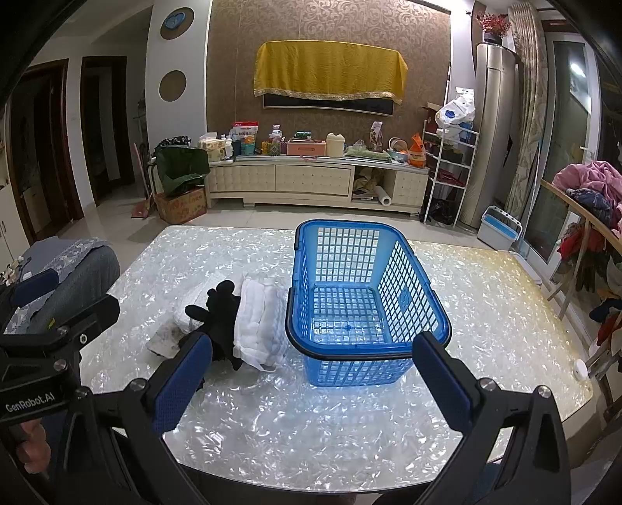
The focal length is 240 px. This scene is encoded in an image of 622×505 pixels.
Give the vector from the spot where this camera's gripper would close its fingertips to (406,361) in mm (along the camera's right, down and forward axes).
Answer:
(106, 74, 111)

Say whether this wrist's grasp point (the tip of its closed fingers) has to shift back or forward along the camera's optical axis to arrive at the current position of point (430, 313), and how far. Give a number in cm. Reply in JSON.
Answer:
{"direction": "forward", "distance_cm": 14.1}

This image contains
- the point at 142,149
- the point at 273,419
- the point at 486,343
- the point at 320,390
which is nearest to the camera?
the point at 273,419

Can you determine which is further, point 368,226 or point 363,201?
point 363,201

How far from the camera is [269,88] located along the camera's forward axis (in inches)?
57.02

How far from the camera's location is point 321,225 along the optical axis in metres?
0.393

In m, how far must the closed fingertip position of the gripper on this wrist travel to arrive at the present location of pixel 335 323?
0.277

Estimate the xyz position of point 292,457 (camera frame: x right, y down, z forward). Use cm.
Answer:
(-2.4, 23.2, 21.8)

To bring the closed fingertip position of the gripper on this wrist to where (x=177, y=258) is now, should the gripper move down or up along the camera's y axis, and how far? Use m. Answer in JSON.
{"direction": "up", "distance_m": 0.051}

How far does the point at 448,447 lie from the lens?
21.0cm

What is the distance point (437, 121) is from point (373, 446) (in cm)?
189.7

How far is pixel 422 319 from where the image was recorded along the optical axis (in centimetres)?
28.6

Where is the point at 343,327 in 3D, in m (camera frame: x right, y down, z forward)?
(0.051, 0.105, 0.389)

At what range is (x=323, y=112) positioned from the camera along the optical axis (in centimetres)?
161.1

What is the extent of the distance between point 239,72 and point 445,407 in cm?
220.5

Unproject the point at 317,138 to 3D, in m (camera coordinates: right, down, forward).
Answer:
(0.036, -1.016, 1.727)

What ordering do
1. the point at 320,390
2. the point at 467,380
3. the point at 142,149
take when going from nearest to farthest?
the point at 467,380 → the point at 320,390 → the point at 142,149

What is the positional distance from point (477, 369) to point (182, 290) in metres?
0.584

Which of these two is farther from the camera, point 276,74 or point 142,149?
point 142,149

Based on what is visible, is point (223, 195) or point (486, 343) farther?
point (223, 195)

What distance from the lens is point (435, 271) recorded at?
52.7 cm

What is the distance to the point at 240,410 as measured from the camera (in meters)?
0.263

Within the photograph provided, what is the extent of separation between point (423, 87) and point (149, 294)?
7.231 ft

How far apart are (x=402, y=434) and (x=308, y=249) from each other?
1.053 ft

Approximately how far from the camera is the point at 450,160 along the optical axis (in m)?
1.433

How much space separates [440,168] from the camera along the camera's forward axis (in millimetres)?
1598

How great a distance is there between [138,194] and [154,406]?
3006mm
